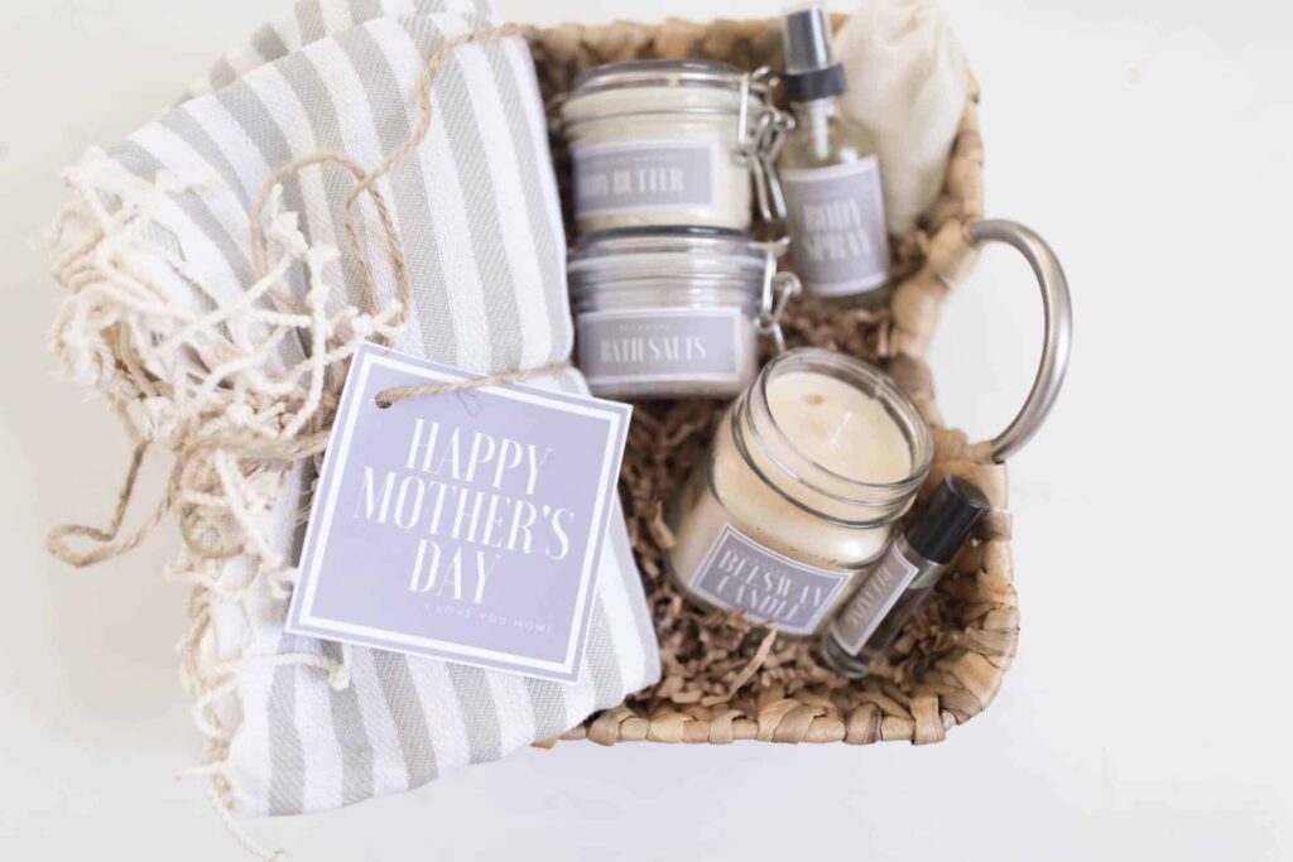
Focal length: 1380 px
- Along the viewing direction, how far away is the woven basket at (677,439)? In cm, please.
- The woven basket at (677,439) lies at roughly 54 cm from the camera.
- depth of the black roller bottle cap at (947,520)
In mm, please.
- The camera sees the black roller bottle cap at (947,520) at a depth of 483 mm.
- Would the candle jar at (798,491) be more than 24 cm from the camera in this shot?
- yes
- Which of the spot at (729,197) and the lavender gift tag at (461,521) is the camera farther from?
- Of the spot at (729,197) and the lavender gift tag at (461,521), the one farther from the camera is the spot at (729,197).
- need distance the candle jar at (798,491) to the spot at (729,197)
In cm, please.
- A string stretched from the candle jar at (798,491) to the spot at (729,197) would measure 12 cm.
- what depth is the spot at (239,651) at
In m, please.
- The depth of the spot at (239,651) is 0.43 m.
